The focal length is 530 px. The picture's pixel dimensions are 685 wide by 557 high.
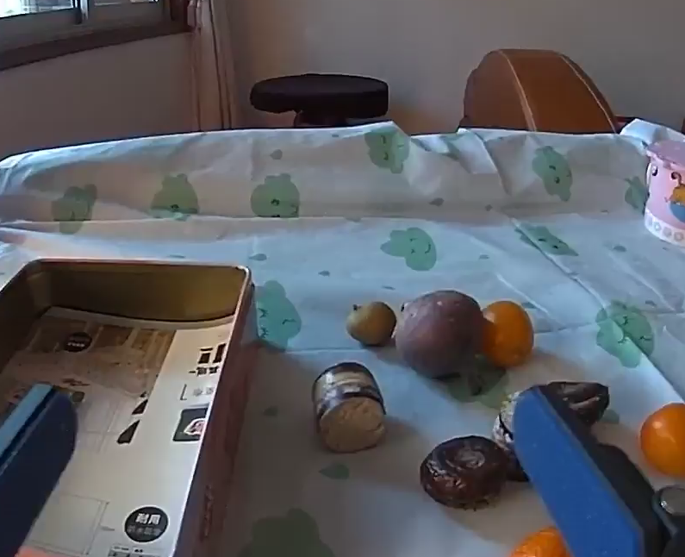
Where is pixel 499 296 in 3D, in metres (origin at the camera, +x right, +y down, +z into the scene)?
(0.111, 0.013, 0.362)

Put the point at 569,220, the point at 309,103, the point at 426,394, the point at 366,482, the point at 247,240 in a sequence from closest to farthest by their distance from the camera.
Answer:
the point at 366,482 → the point at 426,394 → the point at 247,240 → the point at 569,220 → the point at 309,103

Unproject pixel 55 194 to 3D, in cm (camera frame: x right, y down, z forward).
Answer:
(-26.5, -7.5, 43.2)

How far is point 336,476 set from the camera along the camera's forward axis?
0.223 metres

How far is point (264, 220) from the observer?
17.57 inches

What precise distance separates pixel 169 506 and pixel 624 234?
17.73 inches

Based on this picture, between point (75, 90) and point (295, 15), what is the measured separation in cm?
127.7

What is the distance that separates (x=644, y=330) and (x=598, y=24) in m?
2.449

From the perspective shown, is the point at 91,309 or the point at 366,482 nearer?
the point at 366,482

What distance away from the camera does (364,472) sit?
8.86 inches

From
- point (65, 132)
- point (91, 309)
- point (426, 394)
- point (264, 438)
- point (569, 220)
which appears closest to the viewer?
point (264, 438)

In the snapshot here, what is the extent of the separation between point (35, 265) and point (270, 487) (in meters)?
0.206

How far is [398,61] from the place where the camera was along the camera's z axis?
94.18 inches

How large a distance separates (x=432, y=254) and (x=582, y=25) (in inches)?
93.62

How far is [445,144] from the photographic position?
0.510 m

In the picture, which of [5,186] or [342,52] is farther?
[342,52]

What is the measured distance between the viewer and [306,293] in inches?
13.99

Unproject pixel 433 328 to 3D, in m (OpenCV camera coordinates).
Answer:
(0.046, 0.025, 0.265)

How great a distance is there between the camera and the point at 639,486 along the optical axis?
0.241ft

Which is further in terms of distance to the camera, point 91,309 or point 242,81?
point 242,81

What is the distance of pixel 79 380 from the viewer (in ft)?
0.867

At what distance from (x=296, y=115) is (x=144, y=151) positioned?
71.28 inches

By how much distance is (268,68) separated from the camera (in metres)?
2.487
